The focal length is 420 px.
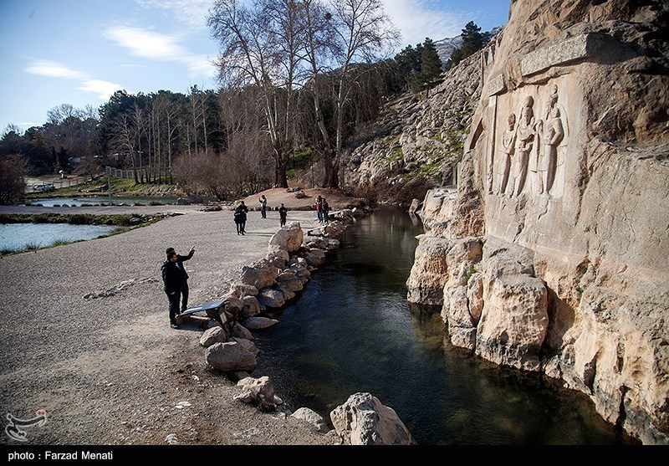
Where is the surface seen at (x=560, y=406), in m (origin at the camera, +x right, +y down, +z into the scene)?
(3.96, 3.03, 7.31)

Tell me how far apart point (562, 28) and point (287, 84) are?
27351mm

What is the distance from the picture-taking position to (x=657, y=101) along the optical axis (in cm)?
734

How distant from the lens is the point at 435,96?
55.0m

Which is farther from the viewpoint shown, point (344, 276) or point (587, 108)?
point (344, 276)

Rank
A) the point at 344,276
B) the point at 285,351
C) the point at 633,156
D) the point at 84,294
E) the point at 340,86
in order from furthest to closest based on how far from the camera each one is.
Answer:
the point at 340,86, the point at 344,276, the point at 84,294, the point at 285,351, the point at 633,156

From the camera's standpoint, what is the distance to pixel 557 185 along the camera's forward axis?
870 centimetres

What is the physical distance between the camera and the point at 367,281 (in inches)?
589

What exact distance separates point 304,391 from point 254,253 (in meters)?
9.52

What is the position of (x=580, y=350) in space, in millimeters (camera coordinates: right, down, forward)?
(4476, 2143, 7586)

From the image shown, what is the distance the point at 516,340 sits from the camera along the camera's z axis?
336 inches

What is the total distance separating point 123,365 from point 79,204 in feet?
143

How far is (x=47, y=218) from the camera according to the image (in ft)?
103

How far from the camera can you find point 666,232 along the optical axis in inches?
247

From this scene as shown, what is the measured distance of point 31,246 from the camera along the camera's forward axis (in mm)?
20578

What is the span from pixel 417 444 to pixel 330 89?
1278 inches

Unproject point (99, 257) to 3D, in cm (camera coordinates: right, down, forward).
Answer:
(-930, 96, 1648)

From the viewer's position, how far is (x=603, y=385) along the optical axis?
6.86 meters

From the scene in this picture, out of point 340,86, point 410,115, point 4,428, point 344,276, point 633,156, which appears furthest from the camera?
point 410,115

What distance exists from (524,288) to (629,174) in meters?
2.73

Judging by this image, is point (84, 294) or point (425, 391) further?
point (84, 294)

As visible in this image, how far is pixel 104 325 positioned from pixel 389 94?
6409cm

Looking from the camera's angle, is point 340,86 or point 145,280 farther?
point 340,86
